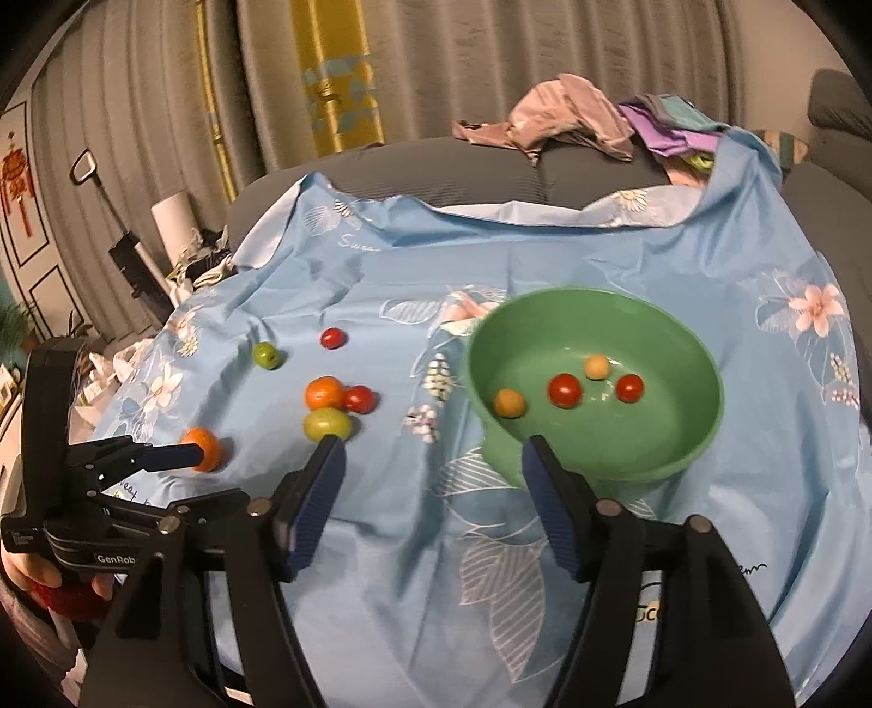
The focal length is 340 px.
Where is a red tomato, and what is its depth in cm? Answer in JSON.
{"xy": [564, 389], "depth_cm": 27.1}
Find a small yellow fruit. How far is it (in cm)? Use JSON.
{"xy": [510, 404], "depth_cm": 27.4}
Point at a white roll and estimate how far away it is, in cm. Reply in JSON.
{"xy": [174, 217], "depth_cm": 89.0}
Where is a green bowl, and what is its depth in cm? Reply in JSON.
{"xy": [540, 335], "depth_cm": 31.1}
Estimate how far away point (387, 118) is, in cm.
88.8
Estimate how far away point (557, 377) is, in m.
0.280
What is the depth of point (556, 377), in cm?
28.1
